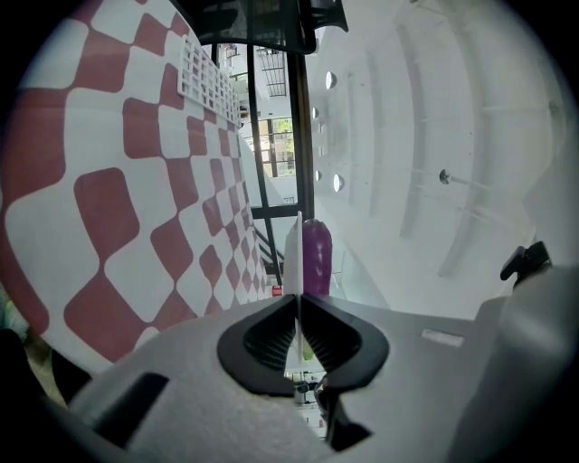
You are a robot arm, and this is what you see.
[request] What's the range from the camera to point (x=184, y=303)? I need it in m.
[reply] about 0.184 metres
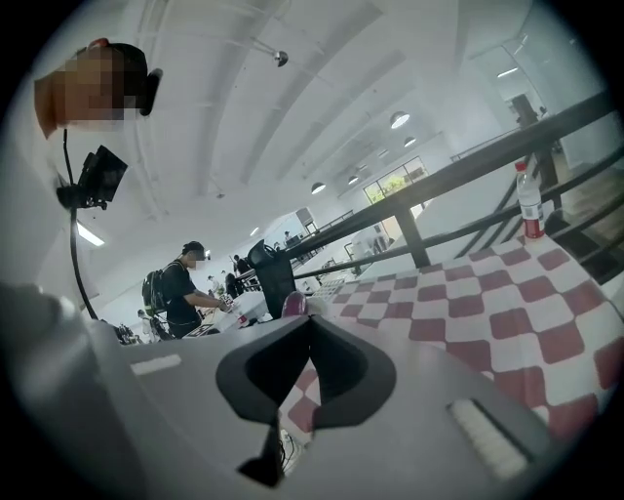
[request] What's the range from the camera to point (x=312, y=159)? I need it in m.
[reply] about 4.829 metres
